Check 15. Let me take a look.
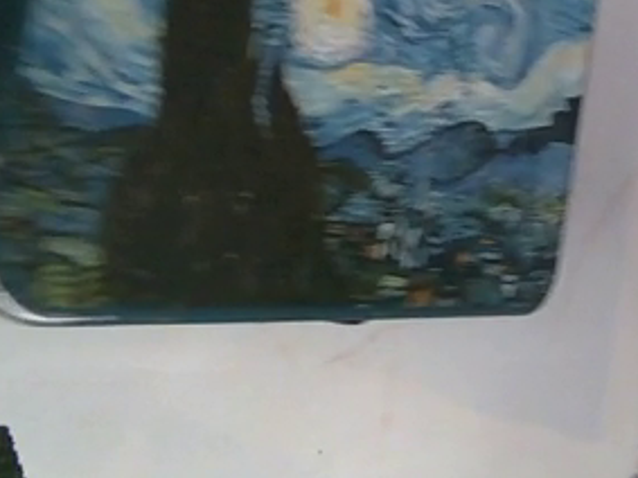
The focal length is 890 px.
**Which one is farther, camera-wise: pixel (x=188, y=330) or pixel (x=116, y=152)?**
Pixel (x=188, y=330).

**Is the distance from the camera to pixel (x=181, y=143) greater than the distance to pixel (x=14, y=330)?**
No.

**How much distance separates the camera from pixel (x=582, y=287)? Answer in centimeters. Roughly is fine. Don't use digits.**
Forty-four centimetres.

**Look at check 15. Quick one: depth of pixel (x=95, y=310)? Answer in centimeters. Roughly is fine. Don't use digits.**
Fourteen centimetres.

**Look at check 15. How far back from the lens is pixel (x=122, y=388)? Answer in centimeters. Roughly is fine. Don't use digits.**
Twenty-four centimetres.

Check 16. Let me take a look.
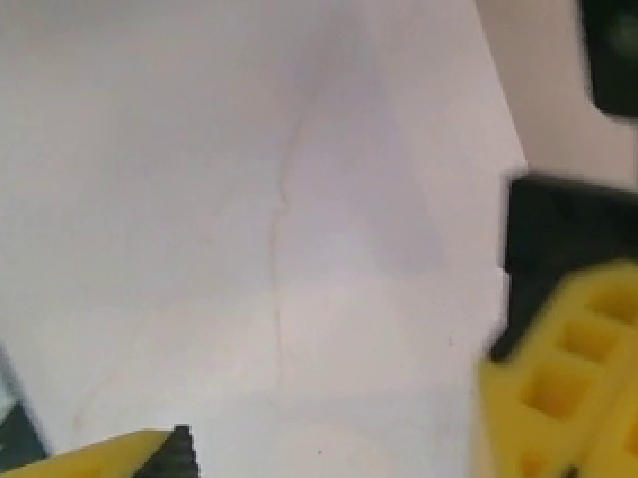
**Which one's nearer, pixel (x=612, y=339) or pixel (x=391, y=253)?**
Pixel (x=612, y=339).

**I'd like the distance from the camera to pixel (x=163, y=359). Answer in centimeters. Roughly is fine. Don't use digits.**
Thirty-four centimetres.

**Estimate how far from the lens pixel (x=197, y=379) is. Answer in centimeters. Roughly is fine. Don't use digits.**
Thirty-five centimetres.

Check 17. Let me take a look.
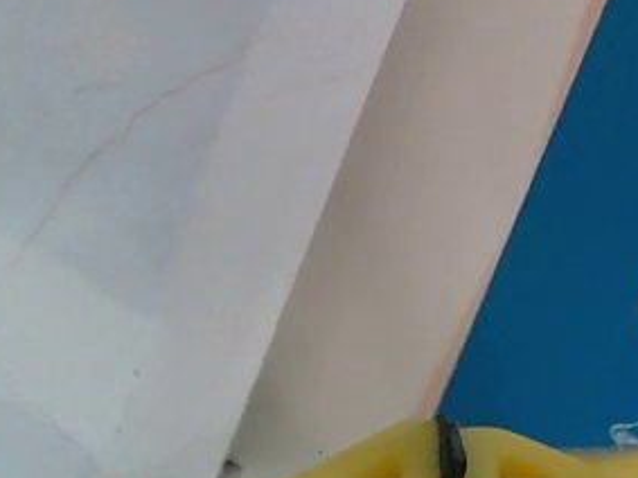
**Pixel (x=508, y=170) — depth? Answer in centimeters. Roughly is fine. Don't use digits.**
Sixty-four centimetres.

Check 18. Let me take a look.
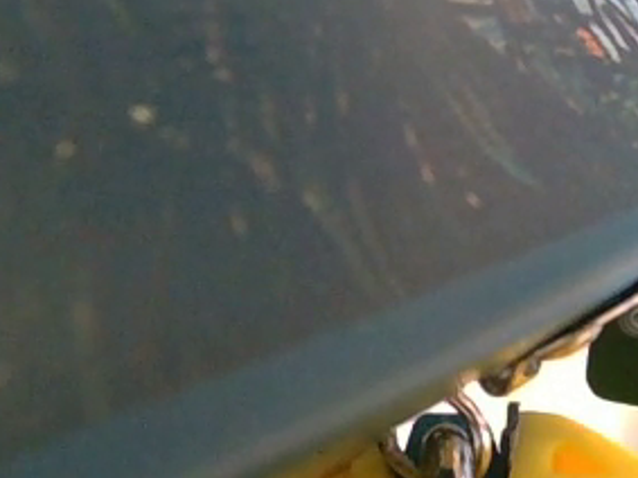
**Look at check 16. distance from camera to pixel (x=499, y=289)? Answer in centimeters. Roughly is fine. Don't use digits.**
Fifty-seven centimetres.

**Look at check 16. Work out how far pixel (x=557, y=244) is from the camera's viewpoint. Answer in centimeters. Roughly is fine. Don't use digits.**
Twenty centimetres.

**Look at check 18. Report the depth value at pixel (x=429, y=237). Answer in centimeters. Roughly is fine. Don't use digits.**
Six centimetres.

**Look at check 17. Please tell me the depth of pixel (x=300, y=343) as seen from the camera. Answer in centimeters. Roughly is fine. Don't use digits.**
Seventy-one centimetres.

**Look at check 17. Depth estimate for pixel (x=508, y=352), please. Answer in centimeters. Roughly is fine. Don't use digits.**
Sixty-six centimetres.

